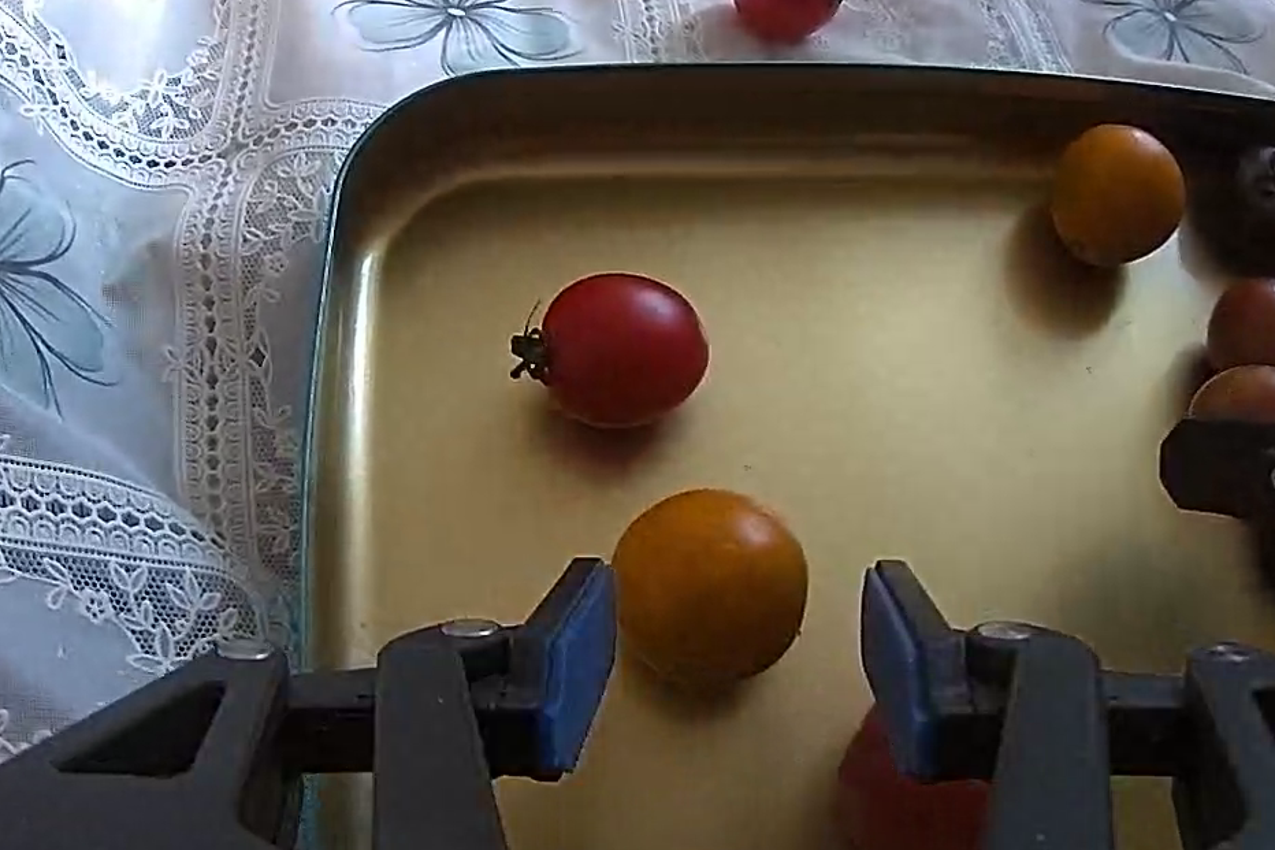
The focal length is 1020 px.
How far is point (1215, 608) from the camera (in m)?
0.237
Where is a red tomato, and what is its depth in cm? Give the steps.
Position in the image: (616, 351)
Edges: (553, 300), (684, 403)
Span in pixels = sqrt((684 - 553)**2 + (403 - 300)**2) = 167 px
Actual span ~ 3.7 cm
Depth = focal length * actual span / span in pixels = 1020 * 3.7 / 167 = 22.6 cm
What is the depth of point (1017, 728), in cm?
8.2
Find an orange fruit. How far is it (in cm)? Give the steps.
Position in the image: (713, 602)
Edges: (699, 489), (727, 687)
Span in pixels = sqrt((727 - 699)**2 + (687 - 489)**2) = 200 px
Actual span ~ 4.0 cm
Depth = focal length * actual span / span in pixels = 1020 * 4.0 / 200 = 20.4 cm
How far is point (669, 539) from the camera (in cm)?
19.0
